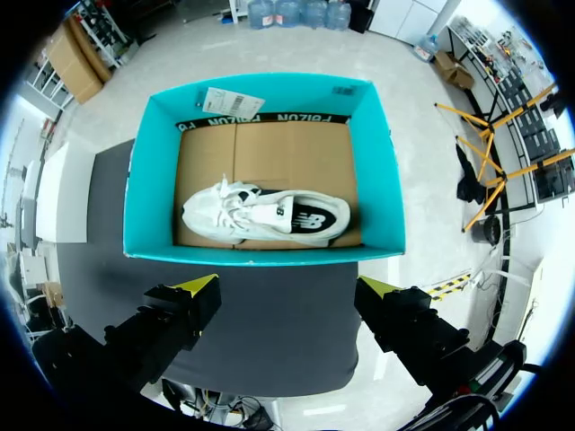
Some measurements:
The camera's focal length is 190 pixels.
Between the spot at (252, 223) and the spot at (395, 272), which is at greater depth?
I'd go with the spot at (395, 272).

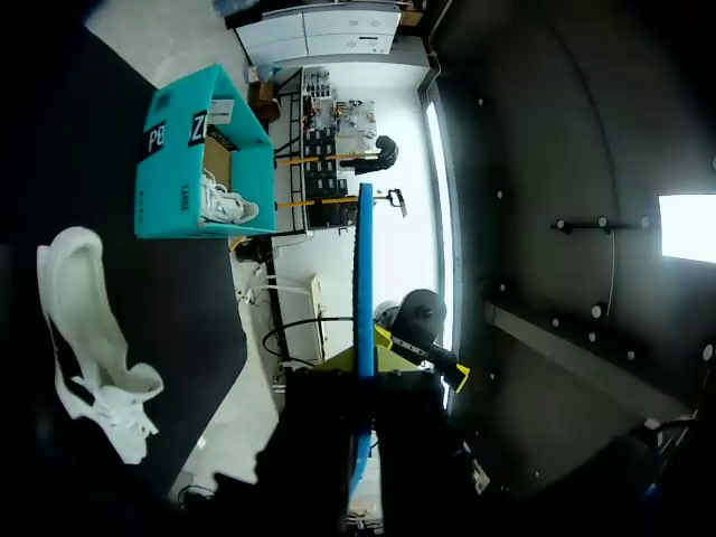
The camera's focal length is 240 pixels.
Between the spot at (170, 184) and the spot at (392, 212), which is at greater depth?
I'd go with the spot at (392, 212).

